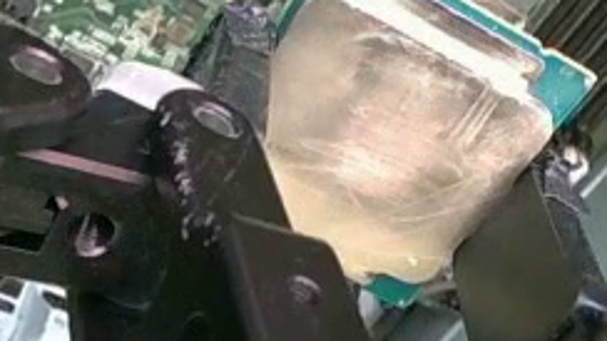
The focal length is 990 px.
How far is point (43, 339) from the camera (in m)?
0.27
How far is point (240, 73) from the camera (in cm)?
12.9
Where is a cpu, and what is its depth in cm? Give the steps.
Location: (396, 125)
Endpoints: (272, 57), (501, 193)
Apparent span = √((501 - 272)² + (193 - 57)²) = 266 px
Real span ≈ 4.1 cm
Distance = focal length · real span / apparent span = 990 · 4.1 / 266 = 15.3 cm
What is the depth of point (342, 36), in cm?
13.6
